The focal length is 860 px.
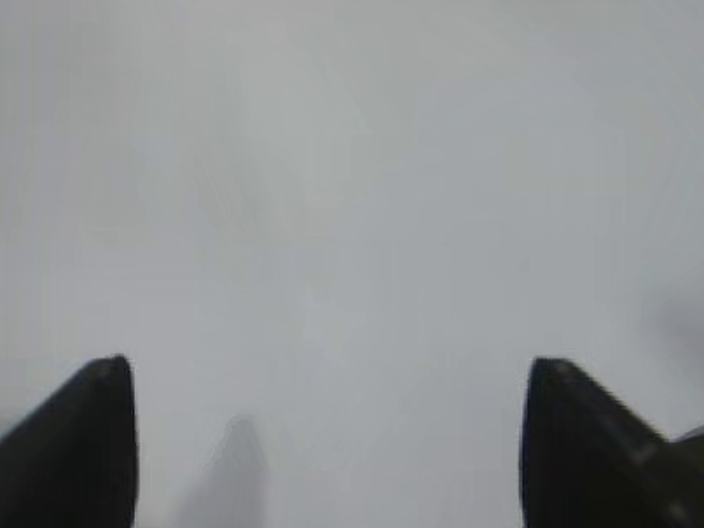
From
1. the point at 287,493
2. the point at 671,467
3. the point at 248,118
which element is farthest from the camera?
the point at 248,118

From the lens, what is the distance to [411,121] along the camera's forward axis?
34.2 cm

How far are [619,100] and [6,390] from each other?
0.256m

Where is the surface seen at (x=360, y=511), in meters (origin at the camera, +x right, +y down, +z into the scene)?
(0.002, 0.075, 0.271)

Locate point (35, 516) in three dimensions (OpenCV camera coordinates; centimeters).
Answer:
(-3.1, 2.4, 8.5)

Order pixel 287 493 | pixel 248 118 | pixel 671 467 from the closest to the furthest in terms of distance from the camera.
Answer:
1. pixel 671 467
2. pixel 287 493
3. pixel 248 118

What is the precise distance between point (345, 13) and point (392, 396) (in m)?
0.174

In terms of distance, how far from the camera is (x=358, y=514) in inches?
10.66

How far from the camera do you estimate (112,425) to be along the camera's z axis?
107mm

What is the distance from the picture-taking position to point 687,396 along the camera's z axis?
29.4 centimetres

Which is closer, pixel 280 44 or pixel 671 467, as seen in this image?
pixel 671 467

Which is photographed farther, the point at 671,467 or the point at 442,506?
the point at 442,506

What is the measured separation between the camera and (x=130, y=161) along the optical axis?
328 mm

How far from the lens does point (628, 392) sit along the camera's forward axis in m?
0.293

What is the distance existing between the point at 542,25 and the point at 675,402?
168 mm

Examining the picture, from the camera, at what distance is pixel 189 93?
34.4cm

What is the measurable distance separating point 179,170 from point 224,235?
0.035m

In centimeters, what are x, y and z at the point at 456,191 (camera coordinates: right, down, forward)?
(4.0, -2.8, 32.7)

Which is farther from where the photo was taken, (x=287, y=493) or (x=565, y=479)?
(x=287, y=493)

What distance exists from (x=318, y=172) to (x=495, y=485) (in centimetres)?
12.8

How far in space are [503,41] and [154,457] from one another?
22.0 cm

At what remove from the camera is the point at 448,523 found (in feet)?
0.889

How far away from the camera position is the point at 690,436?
0.288m
